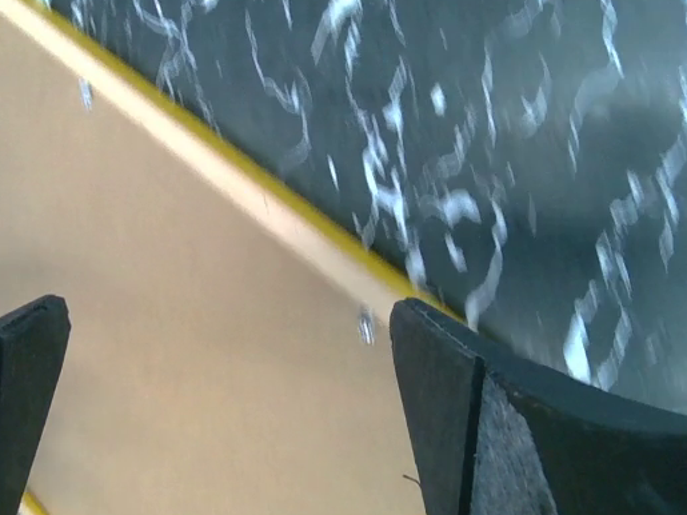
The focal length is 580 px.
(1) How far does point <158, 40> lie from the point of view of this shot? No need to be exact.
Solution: Point <158, 40> sits about 0.31 metres away.
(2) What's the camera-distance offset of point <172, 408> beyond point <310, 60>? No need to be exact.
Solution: Point <172, 408> is farther by 0.07 metres.
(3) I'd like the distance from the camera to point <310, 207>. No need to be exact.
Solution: Maybe 0.29 metres.
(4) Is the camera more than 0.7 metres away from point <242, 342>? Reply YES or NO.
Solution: NO
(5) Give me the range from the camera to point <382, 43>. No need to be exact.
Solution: Roughly 0.27 metres from the viewpoint.
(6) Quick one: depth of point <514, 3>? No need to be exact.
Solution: 0.24 metres from the camera.
